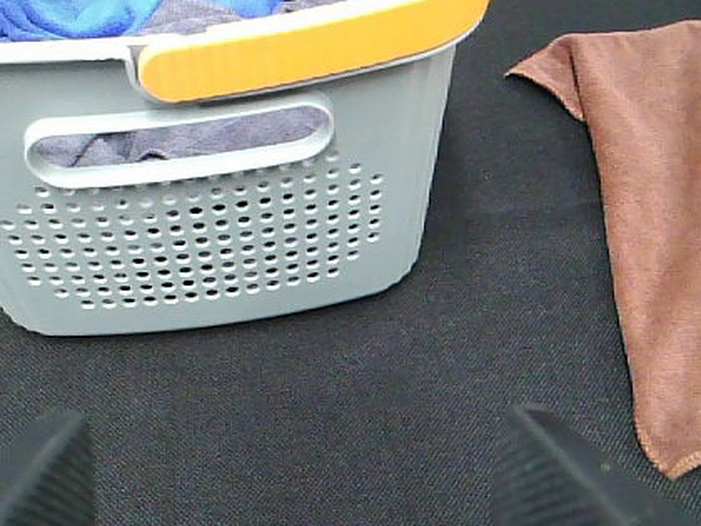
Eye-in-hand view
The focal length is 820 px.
in-plane offset from the tool axis to the blue cloth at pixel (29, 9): Left: 149 mm, up: 33 mm.
lateral gap from the jaws to the basket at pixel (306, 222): Right: 11 mm.
